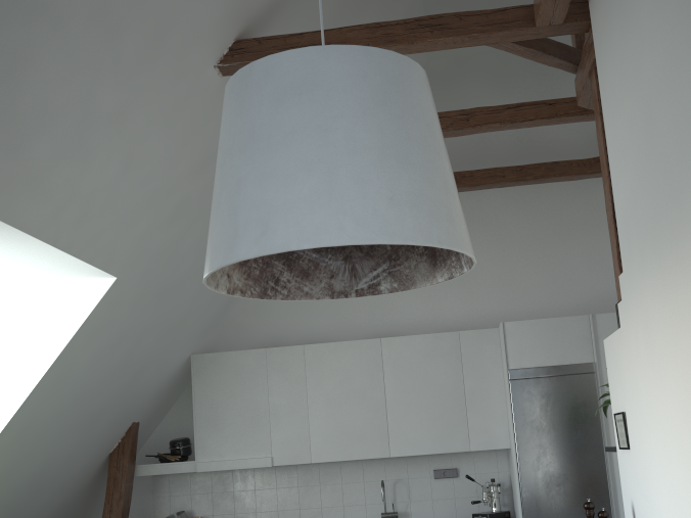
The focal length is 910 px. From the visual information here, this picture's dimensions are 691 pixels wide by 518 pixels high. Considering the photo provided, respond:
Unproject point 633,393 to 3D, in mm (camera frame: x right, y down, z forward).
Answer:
(1319, 618, 4117)

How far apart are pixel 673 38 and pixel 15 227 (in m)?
2.78

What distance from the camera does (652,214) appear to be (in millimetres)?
3442

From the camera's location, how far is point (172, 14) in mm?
4068

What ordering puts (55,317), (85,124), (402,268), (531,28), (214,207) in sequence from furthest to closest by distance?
(55,317) > (531,28) > (85,124) > (402,268) > (214,207)

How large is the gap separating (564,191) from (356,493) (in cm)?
299

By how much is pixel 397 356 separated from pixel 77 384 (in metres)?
2.43

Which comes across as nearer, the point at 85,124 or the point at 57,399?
the point at 85,124

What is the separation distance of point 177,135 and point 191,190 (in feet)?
1.97

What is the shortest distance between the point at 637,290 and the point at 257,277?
1.96 metres

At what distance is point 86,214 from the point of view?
4.46 m

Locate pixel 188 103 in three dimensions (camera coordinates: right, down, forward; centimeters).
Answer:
(-80, -79, 468)

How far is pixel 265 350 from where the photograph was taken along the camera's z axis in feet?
23.0

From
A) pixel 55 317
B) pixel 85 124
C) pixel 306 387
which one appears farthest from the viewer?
pixel 306 387

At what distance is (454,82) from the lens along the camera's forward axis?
776cm

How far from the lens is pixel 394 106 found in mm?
2160

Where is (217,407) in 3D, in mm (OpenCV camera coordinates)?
(-992, 1147, 6982)

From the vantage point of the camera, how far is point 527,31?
178 inches

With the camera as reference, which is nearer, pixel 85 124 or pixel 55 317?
pixel 85 124

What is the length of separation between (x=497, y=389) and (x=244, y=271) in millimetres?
4536

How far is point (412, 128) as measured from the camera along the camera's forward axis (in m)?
2.17

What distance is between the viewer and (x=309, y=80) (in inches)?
84.3

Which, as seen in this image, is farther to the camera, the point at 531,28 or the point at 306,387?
the point at 306,387
